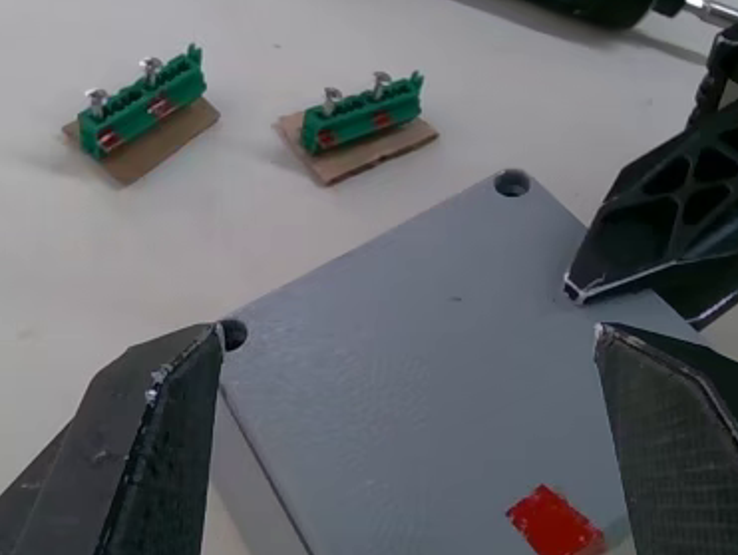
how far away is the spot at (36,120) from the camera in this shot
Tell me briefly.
Looking through the camera, the spot at (36,120) is about 25.0 cm away.
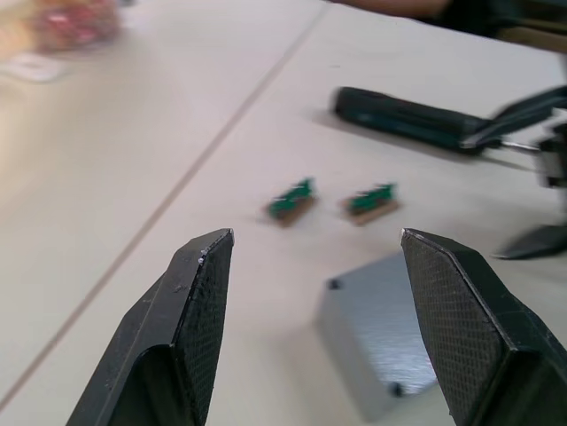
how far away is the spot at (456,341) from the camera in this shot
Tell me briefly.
Looking through the camera, the spot at (456,341) is about 6.9 cm away.
